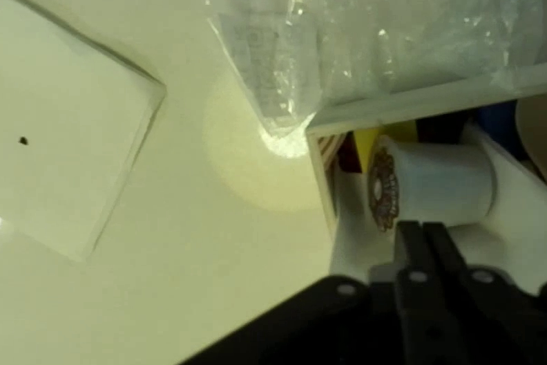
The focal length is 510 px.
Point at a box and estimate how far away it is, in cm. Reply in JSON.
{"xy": [401, 108], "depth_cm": 20.7}
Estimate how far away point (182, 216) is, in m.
0.30
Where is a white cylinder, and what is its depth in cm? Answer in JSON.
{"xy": [429, 178], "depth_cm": 19.8}
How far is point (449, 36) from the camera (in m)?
0.25
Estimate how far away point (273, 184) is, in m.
0.29
